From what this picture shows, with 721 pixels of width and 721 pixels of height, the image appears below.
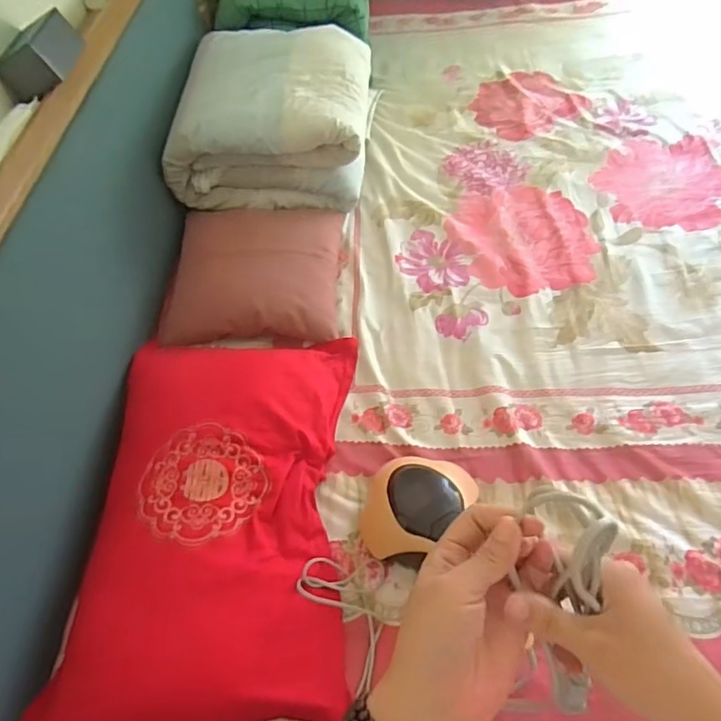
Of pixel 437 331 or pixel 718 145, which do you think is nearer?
pixel 437 331

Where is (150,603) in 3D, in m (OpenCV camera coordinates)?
(-0.303, 0.350, 0.807)

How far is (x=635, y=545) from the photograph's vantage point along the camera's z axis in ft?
2.891

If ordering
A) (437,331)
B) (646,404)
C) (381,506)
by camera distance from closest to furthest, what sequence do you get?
(381,506)
(646,404)
(437,331)

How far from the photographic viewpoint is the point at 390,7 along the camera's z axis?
79.23 inches

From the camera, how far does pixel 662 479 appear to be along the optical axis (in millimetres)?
959

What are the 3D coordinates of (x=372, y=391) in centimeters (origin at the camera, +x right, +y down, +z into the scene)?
(2.4, 6.2, 110.6)

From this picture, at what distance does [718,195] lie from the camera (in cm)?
131.2

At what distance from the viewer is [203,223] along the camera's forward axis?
4.292ft

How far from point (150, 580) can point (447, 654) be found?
0.655 m

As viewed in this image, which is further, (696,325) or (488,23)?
(488,23)

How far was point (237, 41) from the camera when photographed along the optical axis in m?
1.393

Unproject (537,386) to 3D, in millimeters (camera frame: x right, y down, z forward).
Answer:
(342, 49, 1084)

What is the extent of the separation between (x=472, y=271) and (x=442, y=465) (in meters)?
0.508

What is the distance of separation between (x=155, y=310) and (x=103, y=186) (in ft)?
0.876

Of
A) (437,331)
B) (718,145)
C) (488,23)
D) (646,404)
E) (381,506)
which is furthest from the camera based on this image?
(488,23)

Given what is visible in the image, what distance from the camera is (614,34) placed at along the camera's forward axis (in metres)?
1.758

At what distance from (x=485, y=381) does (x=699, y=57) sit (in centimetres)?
136.2

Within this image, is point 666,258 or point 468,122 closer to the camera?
point 666,258

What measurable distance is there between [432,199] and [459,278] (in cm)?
27.8

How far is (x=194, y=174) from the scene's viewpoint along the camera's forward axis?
1277mm

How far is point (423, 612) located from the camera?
0.298 meters

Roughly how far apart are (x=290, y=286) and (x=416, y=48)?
1156 millimetres
